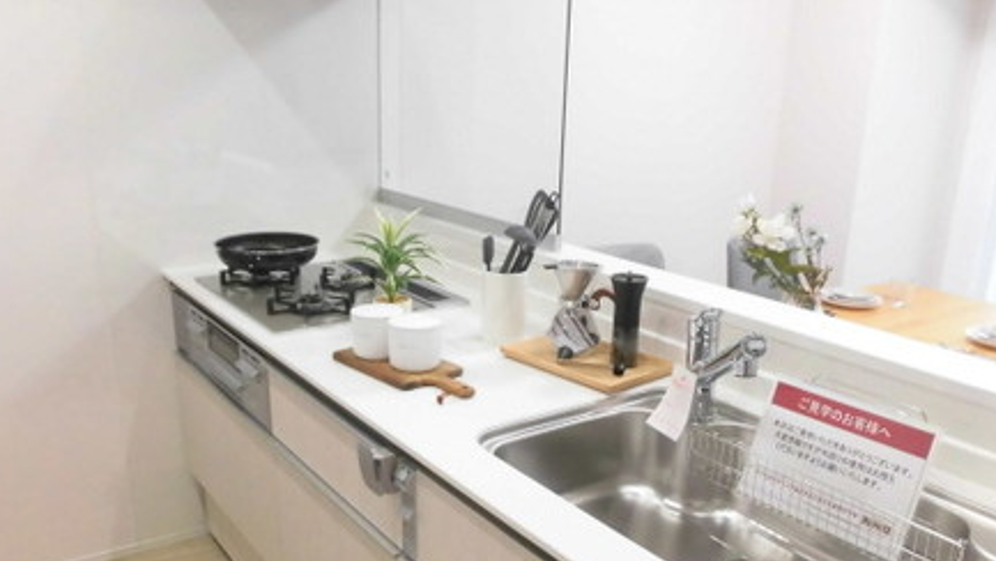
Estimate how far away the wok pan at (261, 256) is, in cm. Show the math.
Edges: (216, 253), (317, 253)
Actual size ≈ 27.2 cm
Apparent size = 317 − 216 = 101 px
Focal length ≈ 880 px
Depth = focal length × actual size / apparent size = 880 × 27.2 / 101 = 237.0 cm
